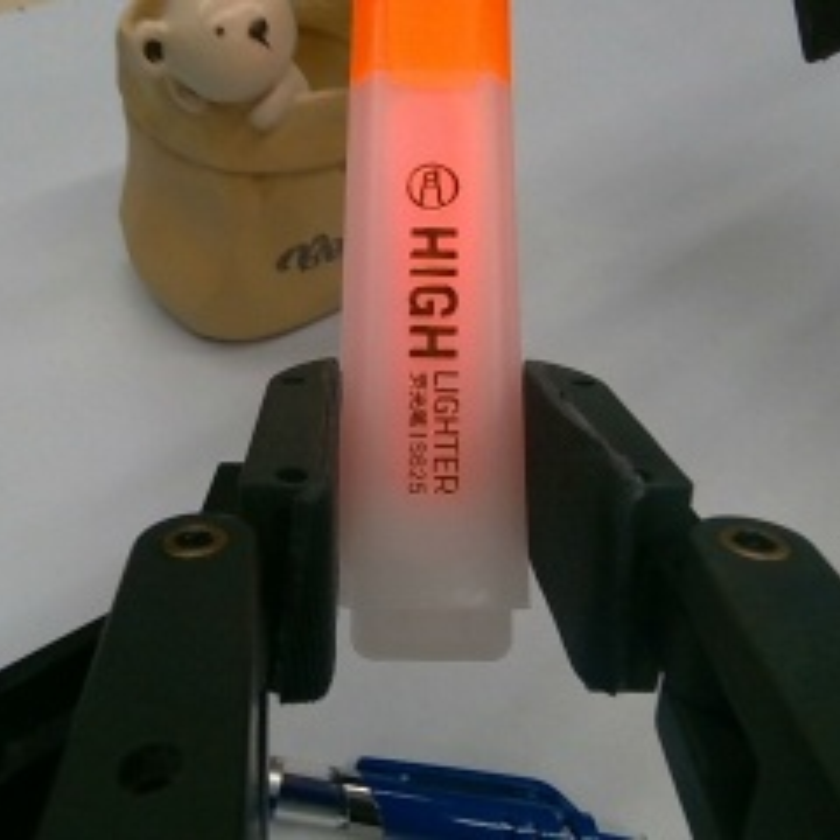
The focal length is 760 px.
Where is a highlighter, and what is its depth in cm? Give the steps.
Location: (432, 530)
Edges: (344, 330), (516, 330)
Span in the image = 516 - 344 = 172 px
Actual span ≈ 2.1 cm
Depth = focal length * actual span / span in the image = 760 * 2.1 / 172 = 9.3 cm
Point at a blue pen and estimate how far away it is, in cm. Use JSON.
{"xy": [400, 796], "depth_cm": 15.1}
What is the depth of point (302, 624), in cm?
7.8
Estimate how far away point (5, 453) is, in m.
0.20
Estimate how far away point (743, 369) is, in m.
0.25
